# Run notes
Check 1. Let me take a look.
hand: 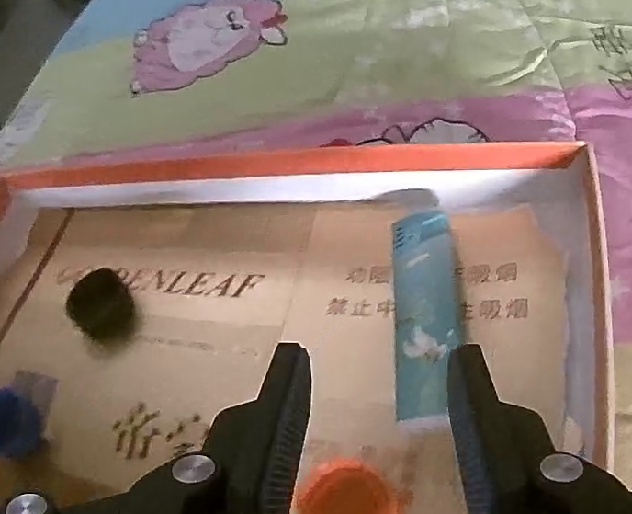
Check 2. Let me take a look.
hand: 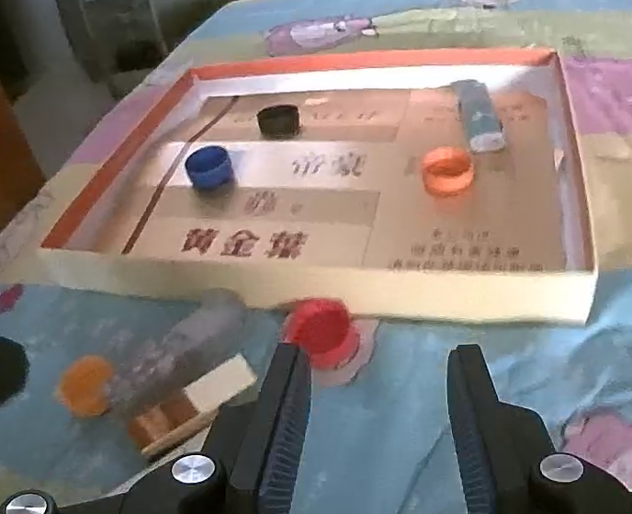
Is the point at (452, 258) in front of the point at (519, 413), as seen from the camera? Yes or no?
No.
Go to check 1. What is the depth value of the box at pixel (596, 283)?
15.9 cm.
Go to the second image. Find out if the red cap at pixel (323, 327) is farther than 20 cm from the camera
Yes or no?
Yes.
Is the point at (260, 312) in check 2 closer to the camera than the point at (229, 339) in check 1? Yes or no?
No.
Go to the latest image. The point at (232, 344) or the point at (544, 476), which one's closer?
The point at (544, 476).
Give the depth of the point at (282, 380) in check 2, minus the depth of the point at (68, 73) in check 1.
-29.1 cm.
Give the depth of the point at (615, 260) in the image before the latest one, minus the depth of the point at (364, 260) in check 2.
-10.4 cm.
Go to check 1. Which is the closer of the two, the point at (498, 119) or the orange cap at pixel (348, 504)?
The orange cap at pixel (348, 504).
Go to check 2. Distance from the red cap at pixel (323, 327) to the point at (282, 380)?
14.7 cm.
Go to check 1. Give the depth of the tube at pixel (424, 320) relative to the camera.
18.4 cm.
